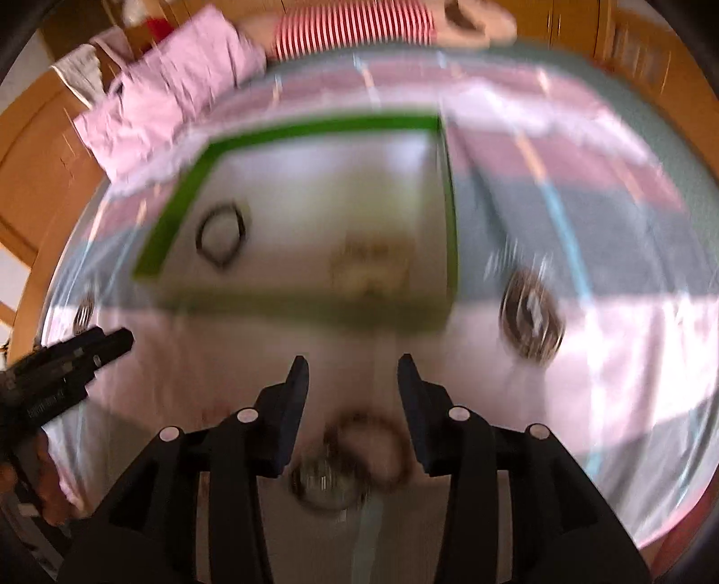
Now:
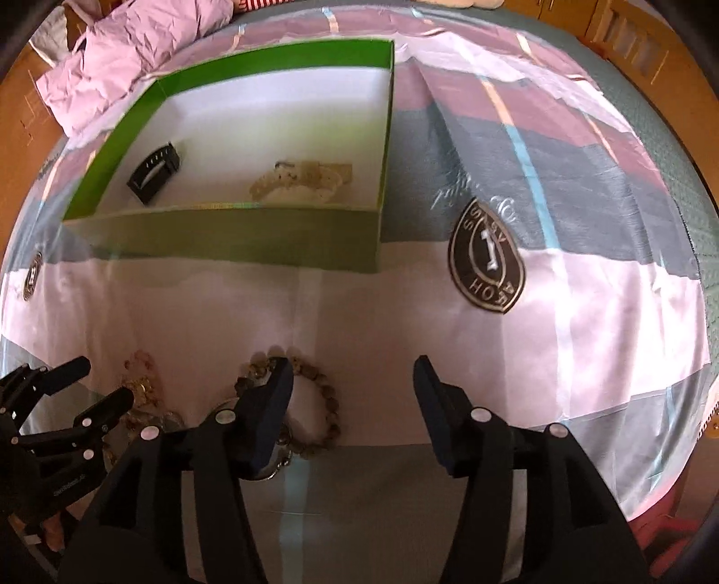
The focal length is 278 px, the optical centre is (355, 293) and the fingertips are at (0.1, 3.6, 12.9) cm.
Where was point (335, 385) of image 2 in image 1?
[409, 434]
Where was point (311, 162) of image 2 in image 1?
[379, 241]
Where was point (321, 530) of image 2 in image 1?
[389, 554]
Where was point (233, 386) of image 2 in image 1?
[320, 440]
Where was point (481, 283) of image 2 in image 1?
[528, 338]
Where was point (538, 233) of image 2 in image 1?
[574, 284]
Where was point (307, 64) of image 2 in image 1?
[359, 135]
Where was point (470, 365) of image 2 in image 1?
[519, 411]
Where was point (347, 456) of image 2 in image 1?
[416, 492]
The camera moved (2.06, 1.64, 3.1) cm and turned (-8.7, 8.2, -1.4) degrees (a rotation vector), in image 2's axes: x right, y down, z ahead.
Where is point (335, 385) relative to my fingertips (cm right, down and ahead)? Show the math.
In image 1: (409, 434)
Lens distortion: too large to triangulate
Depth by eye ~ 15.6 cm
Right of the camera ~ -1.1 cm
Down from the camera ~ 5.4 cm
Offset = (right, down, depth) - fingertips = (-1.1, 5.4, 15.6) - (0.1, 3.6, 12.9) = (-1.2, 1.8, 2.7) cm
Between the fingers? no
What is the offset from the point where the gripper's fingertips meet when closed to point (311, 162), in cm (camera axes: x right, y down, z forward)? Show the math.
In image 1: (379, 241)
Lens distortion: too large to triangulate
Depth by eye ~ 18.1 cm
Right of the camera ~ -3.1 cm
Down from the camera ~ -9.3 cm
Offset = (right, down, depth) - fingertips = (-3.1, -9.3, 18.1) - (0.1, 3.6, 12.9) = (-3.2, -12.9, 5.2) cm
Between the fingers? no
